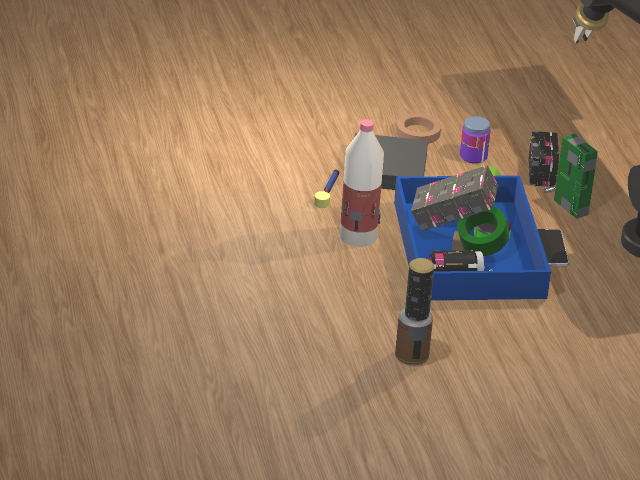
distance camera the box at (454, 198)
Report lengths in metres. 4.85
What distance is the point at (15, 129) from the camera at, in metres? 5.29
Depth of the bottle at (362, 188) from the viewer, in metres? 4.85
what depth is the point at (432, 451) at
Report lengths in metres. 4.34
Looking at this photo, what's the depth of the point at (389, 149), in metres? 5.22
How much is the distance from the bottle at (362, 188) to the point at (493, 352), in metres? 0.51
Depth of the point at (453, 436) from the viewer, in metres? 4.39
